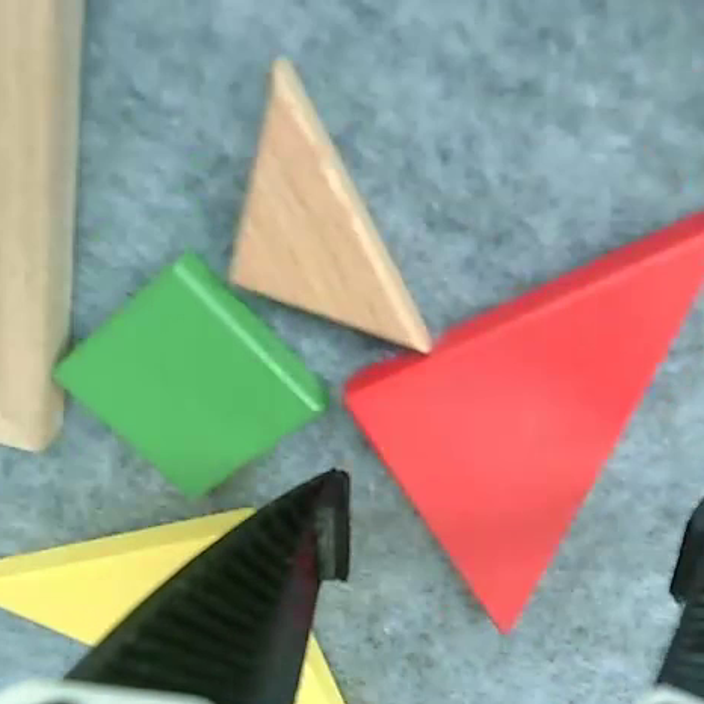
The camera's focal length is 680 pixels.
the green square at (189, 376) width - 4 centimetres
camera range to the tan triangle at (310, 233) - 10 centimetres
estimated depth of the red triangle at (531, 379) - 11 centimetres
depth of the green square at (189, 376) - 12 centimetres
